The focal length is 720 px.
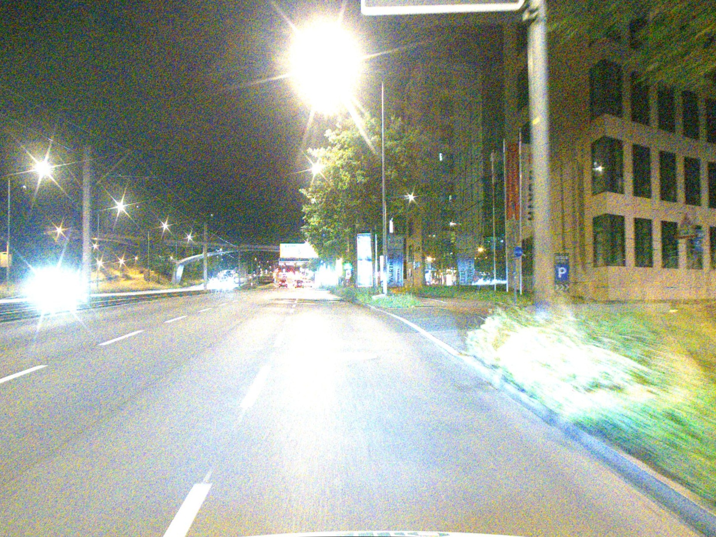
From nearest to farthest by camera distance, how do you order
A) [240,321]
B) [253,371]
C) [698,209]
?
1. [253,371]
2. [240,321]
3. [698,209]

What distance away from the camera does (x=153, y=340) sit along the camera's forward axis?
14.3 meters

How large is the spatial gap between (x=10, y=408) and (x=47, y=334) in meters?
8.06

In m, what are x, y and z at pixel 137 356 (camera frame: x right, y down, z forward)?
(-3.61, 1.37, 11.81)

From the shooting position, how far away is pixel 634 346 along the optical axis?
892cm

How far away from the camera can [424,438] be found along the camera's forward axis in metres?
6.57

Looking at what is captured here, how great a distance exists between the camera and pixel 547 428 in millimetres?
7010

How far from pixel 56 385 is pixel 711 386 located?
728 centimetres

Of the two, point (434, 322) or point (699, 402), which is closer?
point (699, 402)

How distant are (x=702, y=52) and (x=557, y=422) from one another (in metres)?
3.50

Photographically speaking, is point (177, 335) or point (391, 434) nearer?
point (391, 434)

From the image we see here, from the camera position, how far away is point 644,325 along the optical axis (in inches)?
354

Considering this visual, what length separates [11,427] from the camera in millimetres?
6686

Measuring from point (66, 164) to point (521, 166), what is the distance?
2236 centimetres

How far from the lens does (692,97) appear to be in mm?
39840

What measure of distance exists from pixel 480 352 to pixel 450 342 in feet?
9.21

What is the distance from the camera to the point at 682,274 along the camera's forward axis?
1479 inches

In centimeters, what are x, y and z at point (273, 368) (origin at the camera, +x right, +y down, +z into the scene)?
(-126, 141, 1073)

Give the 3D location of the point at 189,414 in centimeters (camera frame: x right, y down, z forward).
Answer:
(-171, 141, 736)

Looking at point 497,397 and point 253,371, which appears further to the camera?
point 253,371

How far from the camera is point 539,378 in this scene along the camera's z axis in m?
7.96

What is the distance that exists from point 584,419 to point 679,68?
325cm

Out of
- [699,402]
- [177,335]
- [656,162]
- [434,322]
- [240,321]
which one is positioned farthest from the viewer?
[656,162]
